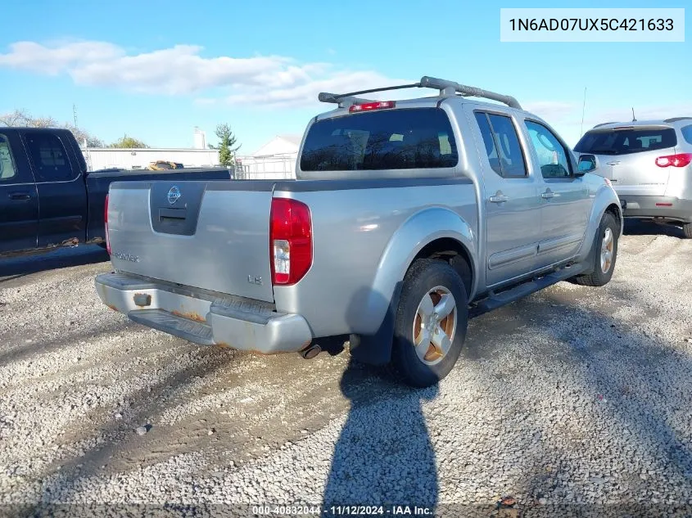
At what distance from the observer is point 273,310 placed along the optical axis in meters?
2.89

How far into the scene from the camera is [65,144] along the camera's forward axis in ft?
22.7

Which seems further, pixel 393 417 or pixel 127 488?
pixel 393 417

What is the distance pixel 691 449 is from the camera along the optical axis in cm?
279

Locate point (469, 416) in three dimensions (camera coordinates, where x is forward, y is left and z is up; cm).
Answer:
(319, -74, -94)

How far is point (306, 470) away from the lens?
268 centimetres

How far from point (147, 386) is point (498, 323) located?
3039 mm

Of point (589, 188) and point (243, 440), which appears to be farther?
point (589, 188)

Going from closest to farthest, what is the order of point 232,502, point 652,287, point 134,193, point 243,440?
point 232,502, point 243,440, point 134,193, point 652,287

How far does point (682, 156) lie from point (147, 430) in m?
8.20

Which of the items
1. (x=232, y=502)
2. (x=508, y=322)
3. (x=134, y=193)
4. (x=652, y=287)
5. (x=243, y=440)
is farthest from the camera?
(x=652, y=287)

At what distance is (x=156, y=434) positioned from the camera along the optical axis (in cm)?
303

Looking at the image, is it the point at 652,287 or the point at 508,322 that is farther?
the point at 652,287

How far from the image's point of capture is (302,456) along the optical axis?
2.80m

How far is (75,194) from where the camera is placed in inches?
270

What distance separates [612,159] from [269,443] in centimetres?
762

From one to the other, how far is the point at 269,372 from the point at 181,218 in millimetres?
1301

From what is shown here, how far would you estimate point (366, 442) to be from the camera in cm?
292

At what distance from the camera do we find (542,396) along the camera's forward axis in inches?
135

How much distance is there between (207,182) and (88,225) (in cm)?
459

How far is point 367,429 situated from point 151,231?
6.07 ft

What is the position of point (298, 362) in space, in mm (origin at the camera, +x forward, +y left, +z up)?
(4043, 358, -778)

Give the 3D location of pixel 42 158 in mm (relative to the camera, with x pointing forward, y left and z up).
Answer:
(6680, 3785, 1255)
